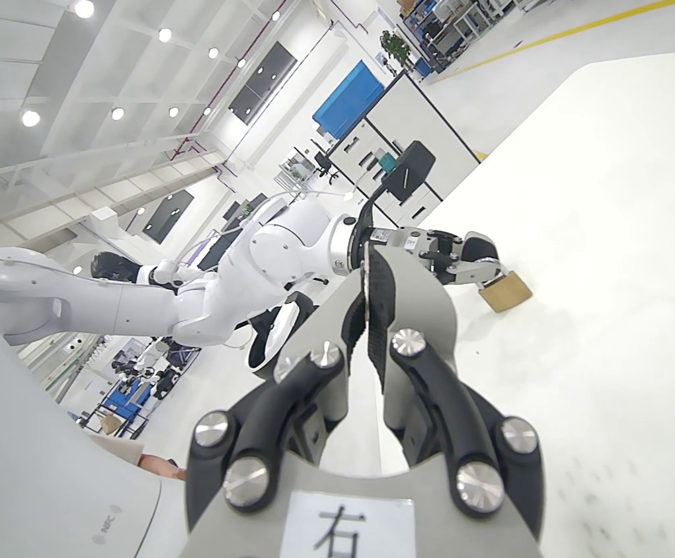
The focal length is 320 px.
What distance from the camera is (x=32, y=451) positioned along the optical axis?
317 millimetres

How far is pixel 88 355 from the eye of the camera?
489.6cm

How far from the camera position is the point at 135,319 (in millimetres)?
522

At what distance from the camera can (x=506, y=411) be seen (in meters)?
0.27

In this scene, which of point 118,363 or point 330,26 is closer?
point 118,363

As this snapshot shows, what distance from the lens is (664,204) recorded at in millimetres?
251

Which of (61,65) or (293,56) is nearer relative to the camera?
(61,65)

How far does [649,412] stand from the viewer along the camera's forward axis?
0.18m

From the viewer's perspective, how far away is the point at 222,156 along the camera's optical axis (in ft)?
20.42

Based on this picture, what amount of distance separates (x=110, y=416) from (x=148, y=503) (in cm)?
591.7

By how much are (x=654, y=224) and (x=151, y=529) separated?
59.1 centimetres

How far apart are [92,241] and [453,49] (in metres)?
6.83

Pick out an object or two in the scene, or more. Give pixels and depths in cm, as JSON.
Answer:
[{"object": "brass padlock", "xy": [506, 292], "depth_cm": 33.0}]

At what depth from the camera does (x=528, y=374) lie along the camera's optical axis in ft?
0.89

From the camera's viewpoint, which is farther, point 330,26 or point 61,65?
point 330,26

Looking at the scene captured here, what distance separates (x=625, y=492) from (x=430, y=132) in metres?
2.25

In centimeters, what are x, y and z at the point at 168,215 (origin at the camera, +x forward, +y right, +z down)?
(608.7, -318.4, -123.3)

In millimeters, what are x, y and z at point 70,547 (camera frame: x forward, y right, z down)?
(290, -259, 259)
